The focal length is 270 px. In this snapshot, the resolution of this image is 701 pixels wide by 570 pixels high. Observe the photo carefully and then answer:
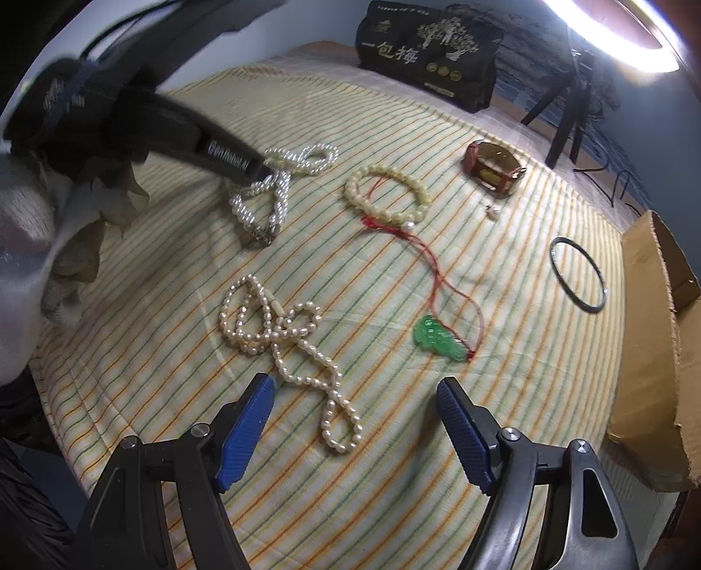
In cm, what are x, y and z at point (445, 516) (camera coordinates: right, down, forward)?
(4.4, 10.0, 9.3)

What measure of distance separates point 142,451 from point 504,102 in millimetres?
625

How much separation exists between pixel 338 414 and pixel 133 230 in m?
0.200

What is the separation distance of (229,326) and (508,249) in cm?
18.2

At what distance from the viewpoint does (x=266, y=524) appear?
0.089 meters

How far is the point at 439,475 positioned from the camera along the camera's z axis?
0.103 meters

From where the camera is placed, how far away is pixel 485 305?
0.142m

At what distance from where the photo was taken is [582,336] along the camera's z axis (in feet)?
0.449

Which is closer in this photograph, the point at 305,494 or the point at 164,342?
the point at 305,494

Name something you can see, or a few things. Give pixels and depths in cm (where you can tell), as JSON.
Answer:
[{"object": "cream bead bracelet", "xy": [385, 193]}, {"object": "dark bangle", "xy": [578, 274]}, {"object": "black printed bag", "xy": [429, 57]}, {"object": "cardboard box", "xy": [652, 351]}, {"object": "single pearl earring", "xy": [494, 214], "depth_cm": 17.5}, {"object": "cream pearl strand", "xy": [285, 333]}]

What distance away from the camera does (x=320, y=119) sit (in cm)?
22.1

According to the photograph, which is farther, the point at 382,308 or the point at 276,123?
the point at 276,123

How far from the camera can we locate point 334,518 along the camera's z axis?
93mm

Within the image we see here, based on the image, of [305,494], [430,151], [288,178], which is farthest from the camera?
[430,151]

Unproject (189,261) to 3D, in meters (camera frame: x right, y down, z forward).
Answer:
(-0.102, -0.027, 0.145)

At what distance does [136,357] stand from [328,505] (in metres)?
0.131

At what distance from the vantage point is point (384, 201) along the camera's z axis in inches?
6.80

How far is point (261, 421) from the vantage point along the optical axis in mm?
94
